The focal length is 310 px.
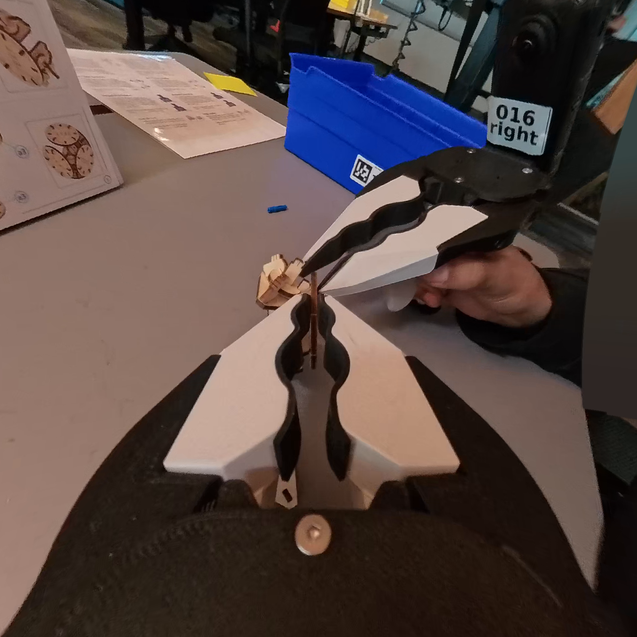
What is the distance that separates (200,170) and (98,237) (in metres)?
0.150

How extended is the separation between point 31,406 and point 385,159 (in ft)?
1.252

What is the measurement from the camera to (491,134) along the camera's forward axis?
8.04 inches

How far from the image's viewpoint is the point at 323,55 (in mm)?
2744

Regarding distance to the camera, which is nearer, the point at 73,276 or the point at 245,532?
the point at 245,532

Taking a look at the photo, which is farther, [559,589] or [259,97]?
[259,97]

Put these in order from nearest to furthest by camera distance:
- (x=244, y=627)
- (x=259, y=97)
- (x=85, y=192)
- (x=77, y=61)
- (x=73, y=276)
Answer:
(x=244, y=627)
(x=73, y=276)
(x=85, y=192)
(x=77, y=61)
(x=259, y=97)

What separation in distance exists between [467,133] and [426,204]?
35.9 cm

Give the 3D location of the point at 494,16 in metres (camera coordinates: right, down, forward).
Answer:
(0.651, -1.118, 1.166)

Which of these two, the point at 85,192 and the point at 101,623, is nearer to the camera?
the point at 101,623

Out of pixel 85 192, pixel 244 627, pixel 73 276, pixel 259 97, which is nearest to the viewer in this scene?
pixel 244 627

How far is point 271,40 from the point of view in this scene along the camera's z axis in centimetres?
200.6

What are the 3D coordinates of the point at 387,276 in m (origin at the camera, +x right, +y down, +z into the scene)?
(0.036, -0.022, 0.160)

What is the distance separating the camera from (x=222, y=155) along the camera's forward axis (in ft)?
1.231

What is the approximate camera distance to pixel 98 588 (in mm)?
43

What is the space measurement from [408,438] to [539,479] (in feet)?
0.694

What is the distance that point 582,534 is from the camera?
192 mm

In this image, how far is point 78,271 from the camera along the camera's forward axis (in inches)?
8.21

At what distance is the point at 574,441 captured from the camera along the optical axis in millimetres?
242

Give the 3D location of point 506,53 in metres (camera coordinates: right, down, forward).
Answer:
(0.098, -0.138, 0.163)

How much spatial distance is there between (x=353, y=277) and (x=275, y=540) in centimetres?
12.5

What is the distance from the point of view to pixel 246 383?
0.276 ft

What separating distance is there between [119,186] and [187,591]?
0.326 meters
